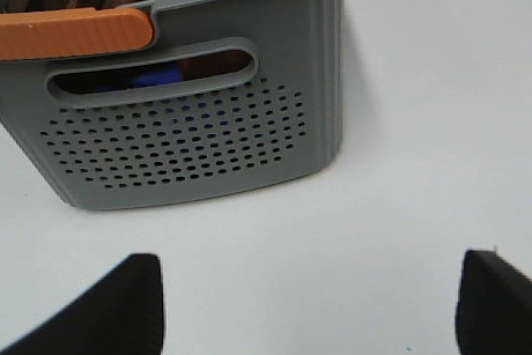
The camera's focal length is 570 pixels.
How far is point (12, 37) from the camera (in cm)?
29.4
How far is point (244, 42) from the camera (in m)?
0.32
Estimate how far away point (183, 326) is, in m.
0.38
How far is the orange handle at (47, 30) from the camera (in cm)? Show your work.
Physical size ≈ 2.6 cm
Edges: (46, 10), (49, 58)
Size in the image = sqrt((49 - 46)^2 + (58 - 10)^2) = 48 px
Depth = focal length * physical size / size in the image = 570 * 2.6 / 48 = 30.9 cm
